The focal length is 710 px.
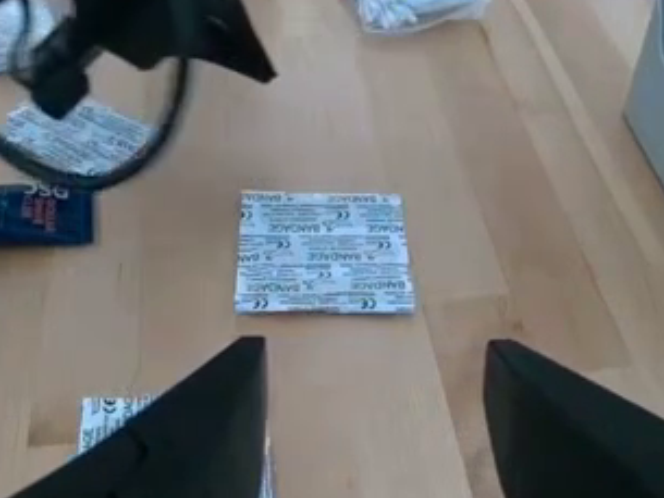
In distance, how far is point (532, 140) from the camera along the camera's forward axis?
0.440m

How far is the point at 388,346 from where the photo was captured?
34.1 cm

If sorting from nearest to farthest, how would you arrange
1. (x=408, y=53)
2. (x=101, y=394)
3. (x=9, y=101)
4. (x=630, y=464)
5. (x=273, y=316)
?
(x=630, y=464) < (x=101, y=394) < (x=273, y=316) < (x=9, y=101) < (x=408, y=53)

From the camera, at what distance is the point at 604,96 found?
47.1 cm

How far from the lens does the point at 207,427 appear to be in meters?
0.074

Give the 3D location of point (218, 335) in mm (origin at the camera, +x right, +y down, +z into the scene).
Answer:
(-55, 42, 342)

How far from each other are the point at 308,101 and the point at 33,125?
172 mm

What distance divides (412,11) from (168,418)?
0.460 m

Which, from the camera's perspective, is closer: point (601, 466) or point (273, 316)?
point (601, 466)

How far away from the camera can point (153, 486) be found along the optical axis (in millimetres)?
62

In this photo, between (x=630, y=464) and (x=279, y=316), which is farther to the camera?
(x=279, y=316)

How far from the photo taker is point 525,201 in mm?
407

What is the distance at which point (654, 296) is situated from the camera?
36.7 centimetres

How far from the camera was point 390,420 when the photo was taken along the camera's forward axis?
317 mm

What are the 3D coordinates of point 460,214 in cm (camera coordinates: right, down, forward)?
(7.2, -1.9, 39.9)

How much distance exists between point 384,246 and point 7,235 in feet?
0.649

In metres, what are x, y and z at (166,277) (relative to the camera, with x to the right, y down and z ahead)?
(-0.086, 0.015, 0.363)

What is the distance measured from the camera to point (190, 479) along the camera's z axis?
6.4cm

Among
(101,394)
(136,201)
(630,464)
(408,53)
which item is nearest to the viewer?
(630,464)

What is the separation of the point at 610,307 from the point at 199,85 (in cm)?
28.5

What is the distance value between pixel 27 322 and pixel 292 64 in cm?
24.7

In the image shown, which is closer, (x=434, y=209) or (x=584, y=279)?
(x=584, y=279)
